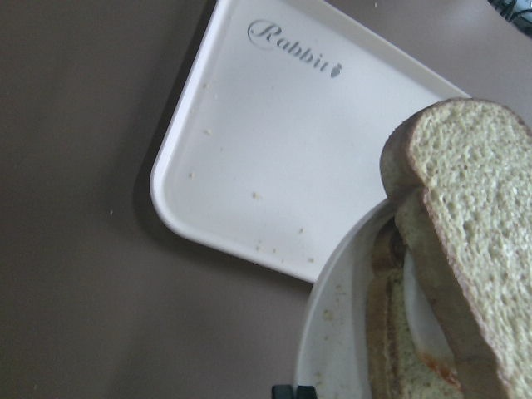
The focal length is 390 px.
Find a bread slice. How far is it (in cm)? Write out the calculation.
Pixel: (457, 161)
Endpoints: (456, 99), (456, 362)
Size in pixels = 362 − 99 = 263 px
Real size ≈ 10.6 cm
Depth = focal length × real size / size in pixels = 390 × 10.6 / 263 = 15.7 cm
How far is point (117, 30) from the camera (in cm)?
25.8
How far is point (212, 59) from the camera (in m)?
0.280
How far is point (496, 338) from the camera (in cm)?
13.5
